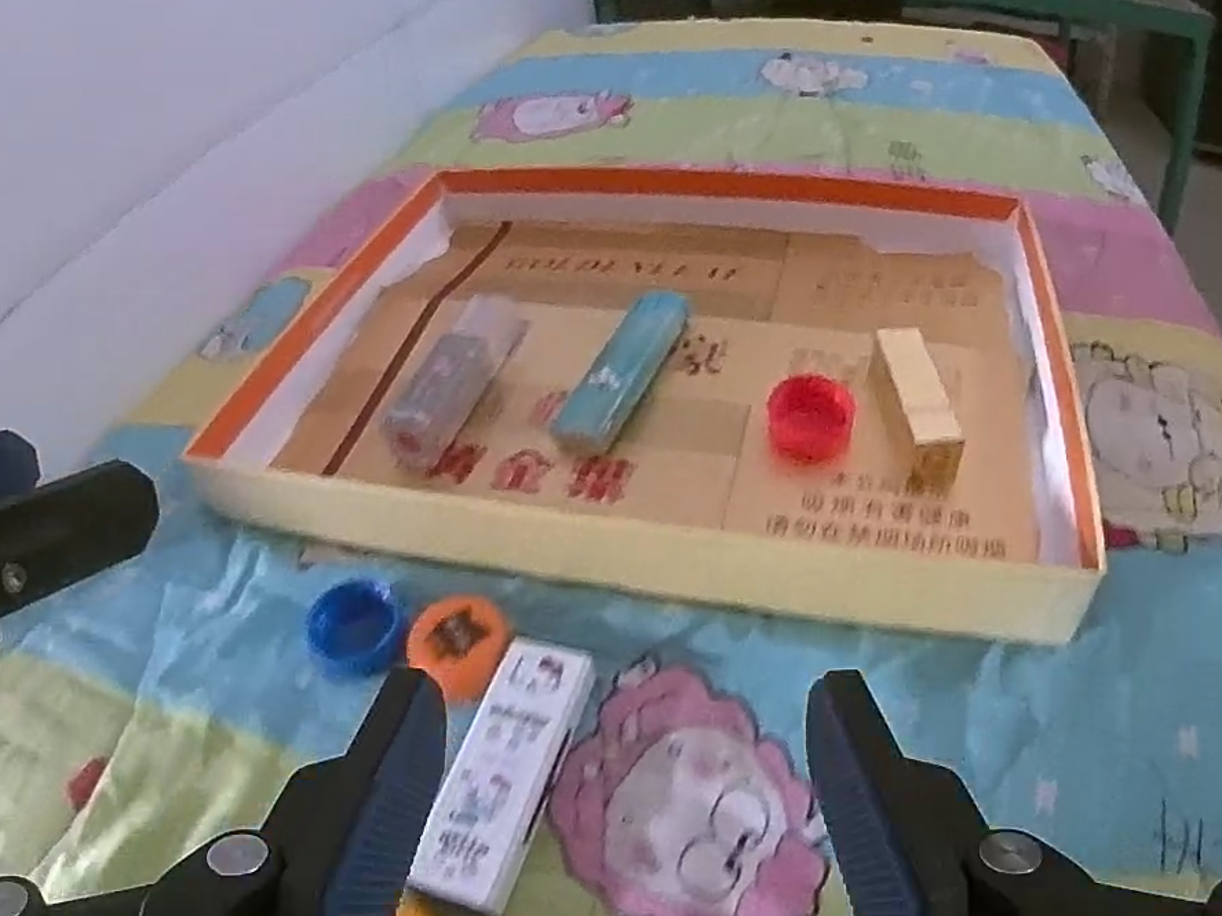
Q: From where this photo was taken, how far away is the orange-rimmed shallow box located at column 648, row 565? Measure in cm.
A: 24.0 centimeters.
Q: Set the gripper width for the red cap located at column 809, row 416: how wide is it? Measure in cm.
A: The red cap located at column 809, row 416: about 3.1 centimeters.
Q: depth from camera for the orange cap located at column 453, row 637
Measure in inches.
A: Looks like 9.2 inches.
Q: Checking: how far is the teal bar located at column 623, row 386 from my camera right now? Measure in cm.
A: 30.3 centimeters from the camera.
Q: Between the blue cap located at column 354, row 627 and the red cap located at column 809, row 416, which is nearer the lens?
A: It's the blue cap.
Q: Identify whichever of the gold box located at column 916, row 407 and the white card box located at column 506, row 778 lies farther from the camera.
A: The gold box is farther.
